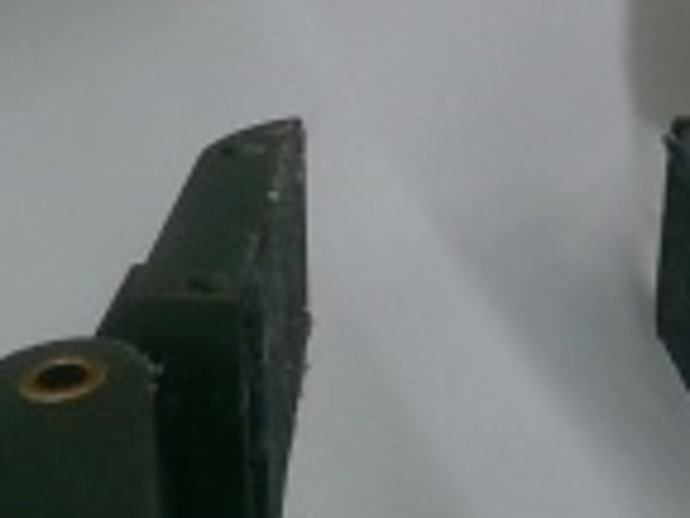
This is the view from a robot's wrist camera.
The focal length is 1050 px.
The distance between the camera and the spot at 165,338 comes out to 8 cm.
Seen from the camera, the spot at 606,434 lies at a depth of 21 cm.
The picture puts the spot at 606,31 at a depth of 26 cm.
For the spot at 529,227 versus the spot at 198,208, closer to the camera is the spot at 198,208.
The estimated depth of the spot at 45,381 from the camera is 7 cm.
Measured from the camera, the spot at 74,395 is 7 cm away.
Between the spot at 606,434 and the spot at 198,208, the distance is 14 cm.
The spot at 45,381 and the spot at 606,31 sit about 21 cm from each other.
